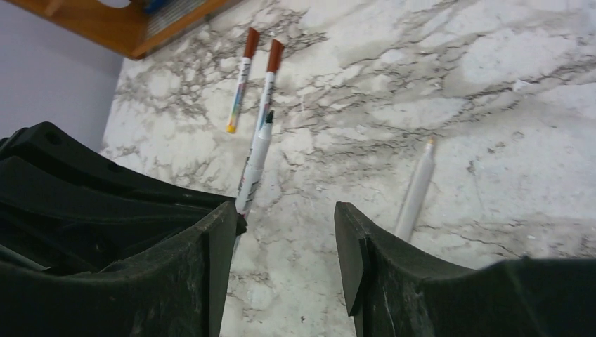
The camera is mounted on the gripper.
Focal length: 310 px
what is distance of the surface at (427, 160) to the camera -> The depth is 24.2 cm.
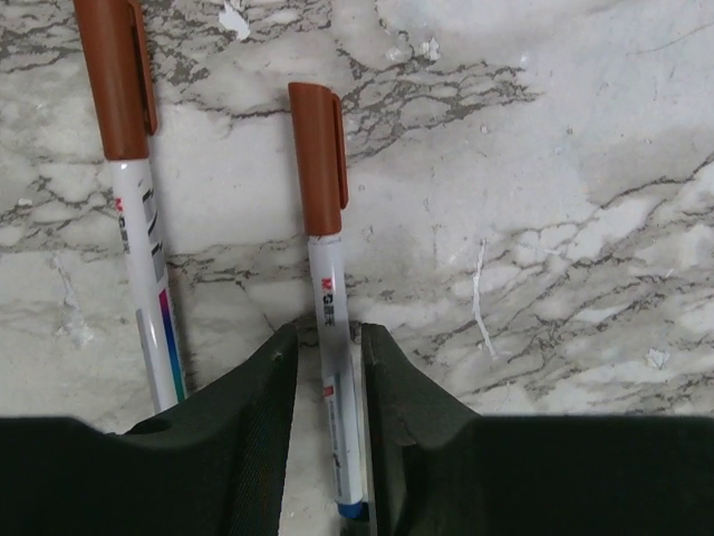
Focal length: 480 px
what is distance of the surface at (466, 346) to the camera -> The depth is 17.0 cm.
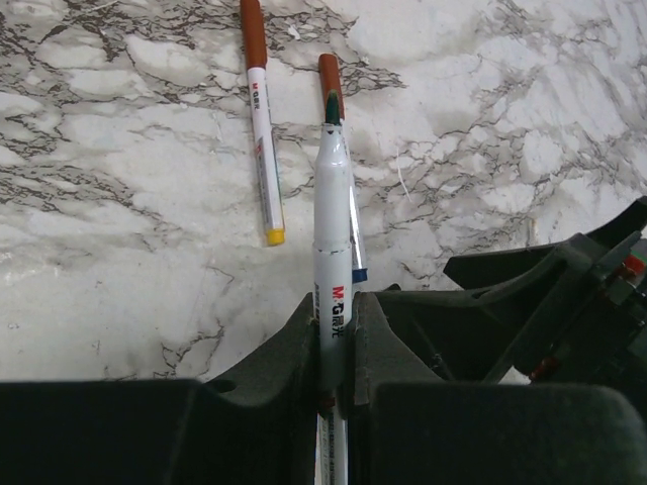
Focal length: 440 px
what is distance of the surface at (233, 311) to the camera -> The depth is 23.3 cm.
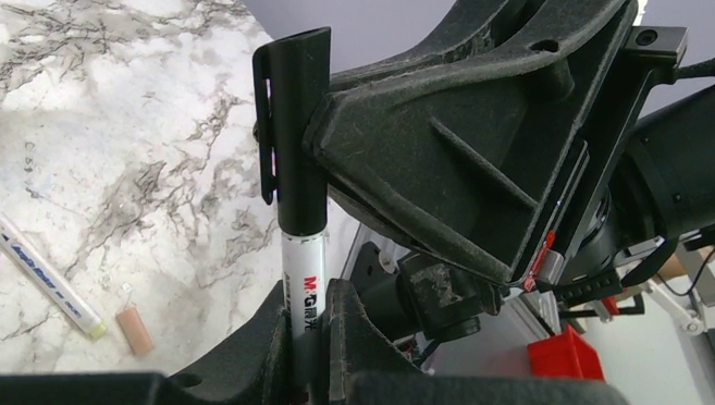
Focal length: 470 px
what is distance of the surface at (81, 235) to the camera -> The depth is 30.6 cm.
